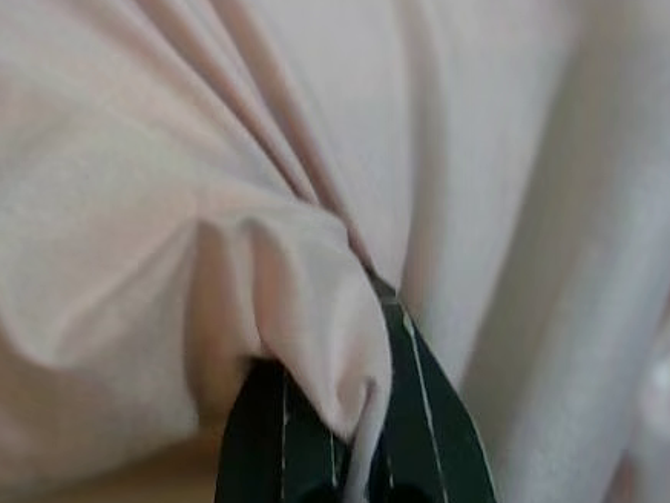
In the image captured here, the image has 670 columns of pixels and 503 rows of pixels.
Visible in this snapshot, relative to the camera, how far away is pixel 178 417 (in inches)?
3.16

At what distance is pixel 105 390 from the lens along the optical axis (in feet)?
0.25

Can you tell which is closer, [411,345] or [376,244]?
[411,345]

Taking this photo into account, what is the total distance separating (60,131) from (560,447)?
0.08m

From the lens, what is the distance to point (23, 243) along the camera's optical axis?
0.07m

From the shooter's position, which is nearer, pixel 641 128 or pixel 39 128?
pixel 39 128

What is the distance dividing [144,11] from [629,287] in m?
0.09

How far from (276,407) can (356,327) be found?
13 millimetres

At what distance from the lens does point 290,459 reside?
70mm

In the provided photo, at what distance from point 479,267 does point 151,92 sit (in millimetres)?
60

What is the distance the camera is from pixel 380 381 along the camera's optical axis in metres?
0.07

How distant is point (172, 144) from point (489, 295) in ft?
0.18

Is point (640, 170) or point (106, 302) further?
point (640, 170)

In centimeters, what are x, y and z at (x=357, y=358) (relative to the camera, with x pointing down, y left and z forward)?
(1.3, -0.3, 7.5)

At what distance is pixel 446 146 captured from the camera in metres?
0.11

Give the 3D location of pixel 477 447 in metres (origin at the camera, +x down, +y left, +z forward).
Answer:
(0.022, -0.016, 0.074)

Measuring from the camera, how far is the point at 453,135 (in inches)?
4.40

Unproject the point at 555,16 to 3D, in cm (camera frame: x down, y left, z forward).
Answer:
(-4.6, -4.3, 12.4)

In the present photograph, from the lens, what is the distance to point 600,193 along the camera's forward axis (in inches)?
4.23

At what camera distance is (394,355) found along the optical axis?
3.13 inches
